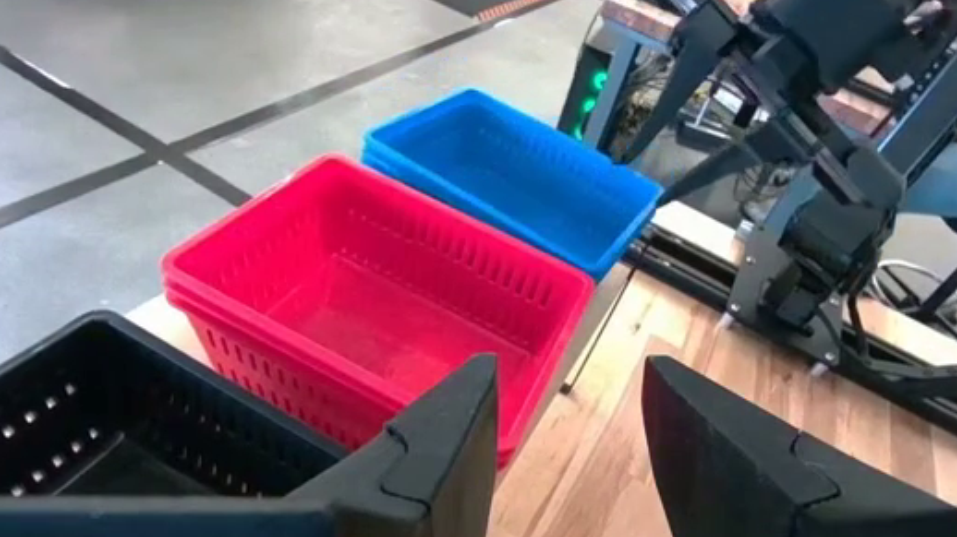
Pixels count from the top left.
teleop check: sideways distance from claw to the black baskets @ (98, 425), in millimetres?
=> Left by 176 mm.
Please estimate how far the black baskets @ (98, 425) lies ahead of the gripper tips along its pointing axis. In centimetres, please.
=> 9.9 cm.
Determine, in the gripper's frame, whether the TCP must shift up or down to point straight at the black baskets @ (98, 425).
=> Down.
